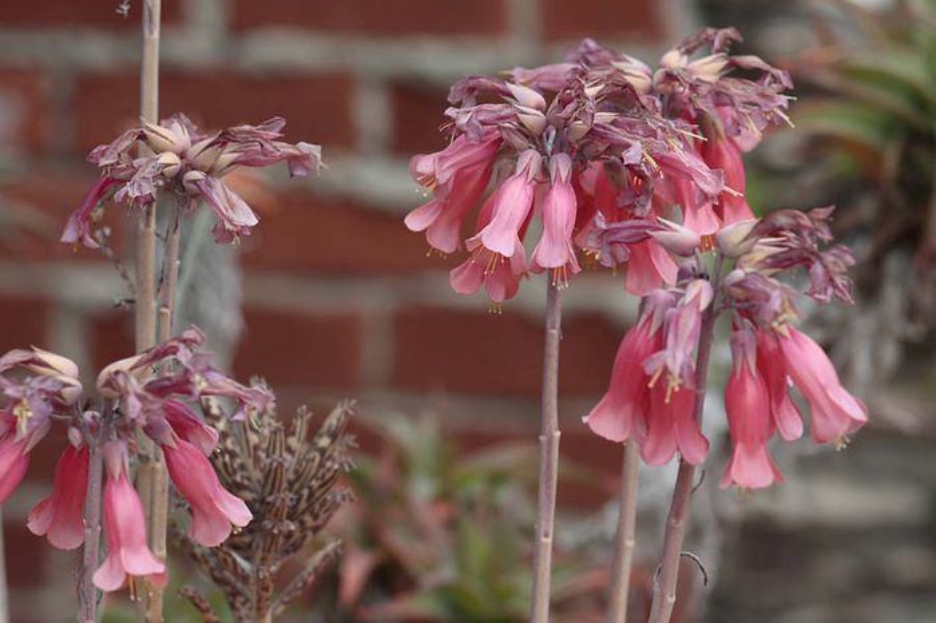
**Question:** Any idea how far the spot at pixel (904, 235) is from the red brick @ (219, 104)?
a) 1.17 metres
b) 1.75 metres
c) 0.78 metres
d) 0.52 metres
**Answer:** d) 0.52 metres

**Question:** Work out how far the red brick @ (219, 104) is from the camera's viewpoint.
a) 1.59 metres
b) 0.80 metres
**Answer:** a) 1.59 metres

**Question:** What depth would a depth sensor at the camera report for the spot at pixel (661, 420)?
a) 0.28 metres
b) 1.27 metres
c) 0.46 metres
d) 0.76 metres
**Answer:** d) 0.76 metres

**Question:** Quick one: depth of the spot at pixel (760, 404)?
a) 0.76 metres
b) 0.42 metres
**Answer:** a) 0.76 metres

**Question:** distance camera the spot at pixel (387, 256)
a) 2.65 metres
b) 1.62 metres
**Answer:** b) 1.62 metres

